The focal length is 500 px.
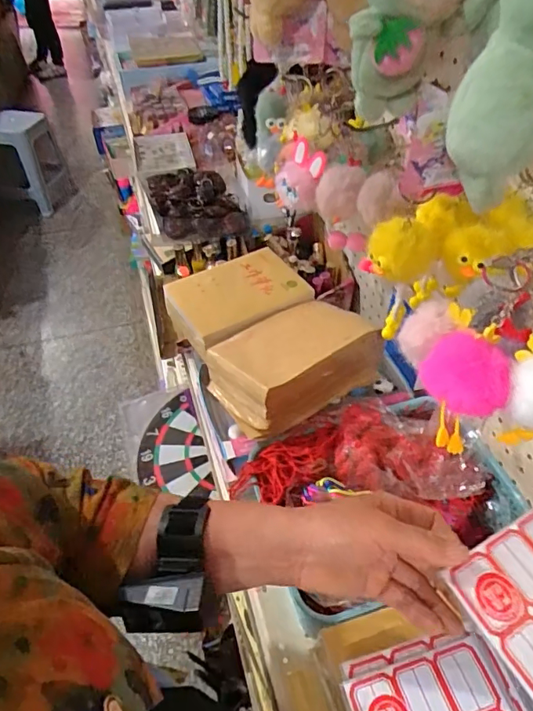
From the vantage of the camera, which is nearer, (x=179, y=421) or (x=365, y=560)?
(x=365, y=560)

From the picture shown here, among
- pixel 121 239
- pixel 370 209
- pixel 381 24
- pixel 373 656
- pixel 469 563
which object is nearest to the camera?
pixel 381 24

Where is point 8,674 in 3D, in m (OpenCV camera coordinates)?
(-0.106, 0.131, 0.207)

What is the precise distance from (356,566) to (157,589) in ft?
0.46

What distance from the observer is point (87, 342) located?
75.26 inches

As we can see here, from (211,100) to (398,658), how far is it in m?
1.14

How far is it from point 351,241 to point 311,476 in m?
0.26

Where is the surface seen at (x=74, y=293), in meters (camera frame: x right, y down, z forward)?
(-0.840, -0.272, 2.191)

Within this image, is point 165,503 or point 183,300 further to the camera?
point 183,300

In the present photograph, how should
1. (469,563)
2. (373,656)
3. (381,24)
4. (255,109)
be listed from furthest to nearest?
(255,109) → (373,656) → (469,563) → (381,24)

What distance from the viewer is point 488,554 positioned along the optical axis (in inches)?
14.73

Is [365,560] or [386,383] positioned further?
[386,383]

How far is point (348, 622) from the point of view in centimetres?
45.8

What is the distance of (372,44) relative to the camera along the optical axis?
0.34 m

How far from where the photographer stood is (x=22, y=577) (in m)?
0.24

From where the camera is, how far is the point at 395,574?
389 millimetres

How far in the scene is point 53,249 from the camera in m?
2.32

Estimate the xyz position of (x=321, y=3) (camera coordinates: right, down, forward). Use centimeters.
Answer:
(4.7, -30.2, 43.1)

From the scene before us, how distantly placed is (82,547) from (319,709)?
279 millimetres

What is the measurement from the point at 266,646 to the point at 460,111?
53.2cm

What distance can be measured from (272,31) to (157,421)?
69.4 centimetres

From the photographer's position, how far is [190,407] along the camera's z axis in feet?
3.17

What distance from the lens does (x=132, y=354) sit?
1.86m
